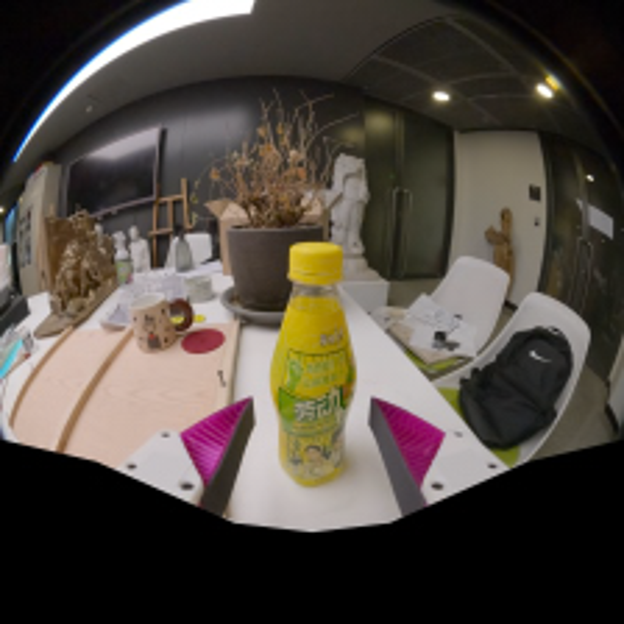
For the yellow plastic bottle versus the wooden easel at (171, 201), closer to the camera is the yellow plastic bottle.
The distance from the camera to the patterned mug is 378 mm.
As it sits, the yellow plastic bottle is 224 mm tall.
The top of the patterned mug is 93 mm above the tabletop.
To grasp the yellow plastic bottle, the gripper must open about 55 mm.
